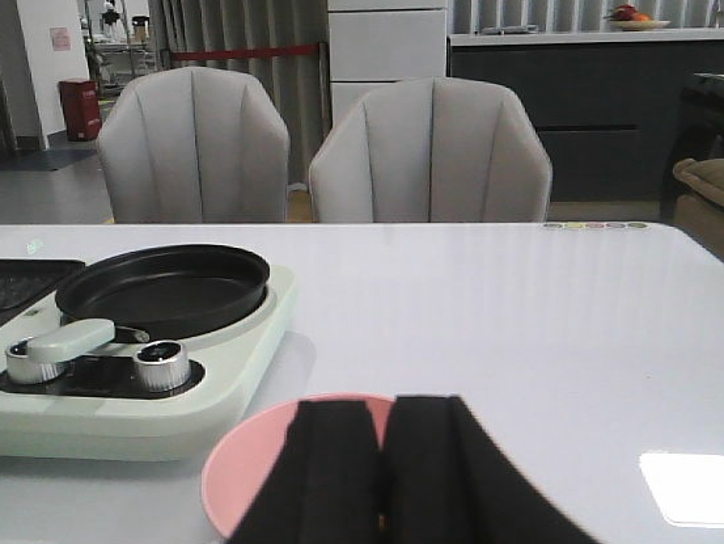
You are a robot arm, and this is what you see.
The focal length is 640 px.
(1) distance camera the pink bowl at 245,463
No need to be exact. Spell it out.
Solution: thirty-five centimetres
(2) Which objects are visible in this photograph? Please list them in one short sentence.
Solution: A tabletop cooker with a black pan, a pink round dish, a white table, two upholstered chairs, cabinets and a red bin-like object are visible.
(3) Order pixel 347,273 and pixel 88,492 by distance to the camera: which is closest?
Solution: pixel 88,492
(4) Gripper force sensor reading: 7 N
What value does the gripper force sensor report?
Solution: It reports 7 N.
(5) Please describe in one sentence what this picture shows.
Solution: The picture shows dark gripper fingers above a pink dish on a white table, with a cooking appliance to the left and chairs and cabinets behind.
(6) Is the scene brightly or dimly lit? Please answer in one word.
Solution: Brightly
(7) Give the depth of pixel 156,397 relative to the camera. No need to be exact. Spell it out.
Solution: thirty-nine centimetres
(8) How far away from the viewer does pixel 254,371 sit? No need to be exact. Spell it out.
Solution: forty-four centimetres
